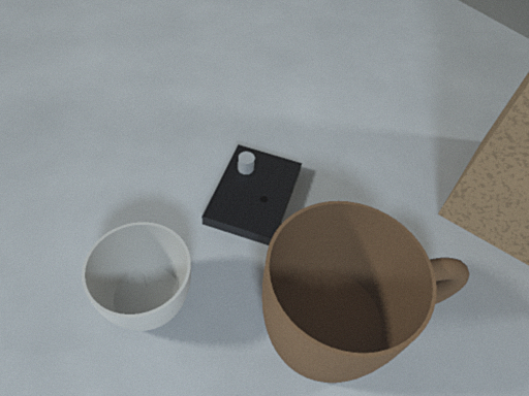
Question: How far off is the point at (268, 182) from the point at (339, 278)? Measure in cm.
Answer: 8

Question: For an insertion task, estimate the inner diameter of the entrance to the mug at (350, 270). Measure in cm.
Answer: 7

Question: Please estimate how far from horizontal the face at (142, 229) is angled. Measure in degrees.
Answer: 86

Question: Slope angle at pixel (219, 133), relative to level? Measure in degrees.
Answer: 0

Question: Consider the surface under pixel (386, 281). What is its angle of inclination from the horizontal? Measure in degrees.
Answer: 83

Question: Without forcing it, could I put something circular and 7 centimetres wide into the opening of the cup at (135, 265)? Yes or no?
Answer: no

